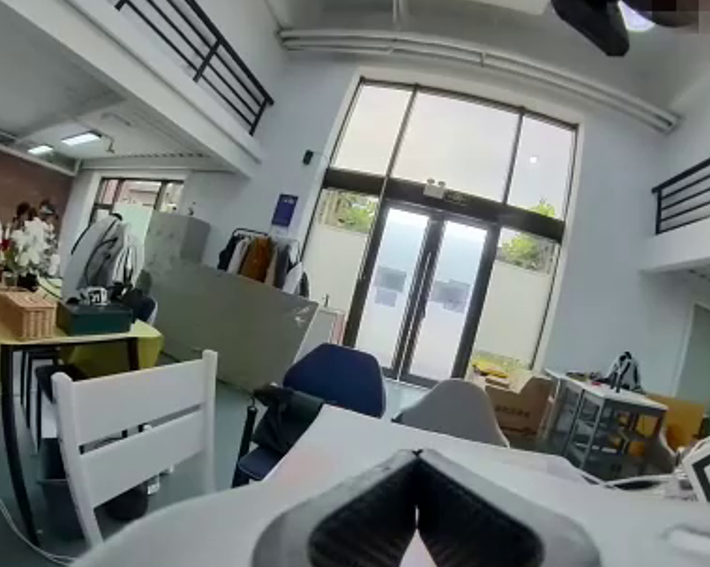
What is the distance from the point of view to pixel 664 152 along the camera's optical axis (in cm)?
266.9

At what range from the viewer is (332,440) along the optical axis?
0.570m

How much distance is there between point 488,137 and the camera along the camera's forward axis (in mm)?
3744

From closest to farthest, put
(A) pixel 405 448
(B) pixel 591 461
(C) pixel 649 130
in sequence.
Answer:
(A) pixel 405 448, (B) pixel 591 461, (C) pixel 649 130

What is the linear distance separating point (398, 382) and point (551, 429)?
6.772ft

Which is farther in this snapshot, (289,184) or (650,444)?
(289,184)

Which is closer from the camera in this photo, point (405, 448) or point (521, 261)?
point (405, 448)

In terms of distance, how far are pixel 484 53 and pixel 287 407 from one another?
15.614 ft

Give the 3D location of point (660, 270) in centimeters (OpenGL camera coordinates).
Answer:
(393.2, 29.9, -240.9)

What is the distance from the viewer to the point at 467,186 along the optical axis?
3746 millimetres

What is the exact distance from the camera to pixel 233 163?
12.430ft

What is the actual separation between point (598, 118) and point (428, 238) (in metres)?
3.339

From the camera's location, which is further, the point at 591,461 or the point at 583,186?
the point at 583,186

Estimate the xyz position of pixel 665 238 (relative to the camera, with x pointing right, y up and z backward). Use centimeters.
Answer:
(386.8, 72.0, -228.5)

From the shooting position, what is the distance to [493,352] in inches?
135.28

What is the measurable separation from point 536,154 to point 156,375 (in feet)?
15.643

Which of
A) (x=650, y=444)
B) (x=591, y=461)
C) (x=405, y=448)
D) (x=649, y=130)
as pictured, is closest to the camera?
(x=405, y=448)

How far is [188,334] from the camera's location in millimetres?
2892

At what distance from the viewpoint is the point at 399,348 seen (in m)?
3.758

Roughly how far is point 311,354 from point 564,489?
1.053 meters

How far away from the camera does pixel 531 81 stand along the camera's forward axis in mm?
3225

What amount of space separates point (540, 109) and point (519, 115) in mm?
340

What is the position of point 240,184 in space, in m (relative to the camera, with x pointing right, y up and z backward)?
(-1.744, 1.496, -4.241)
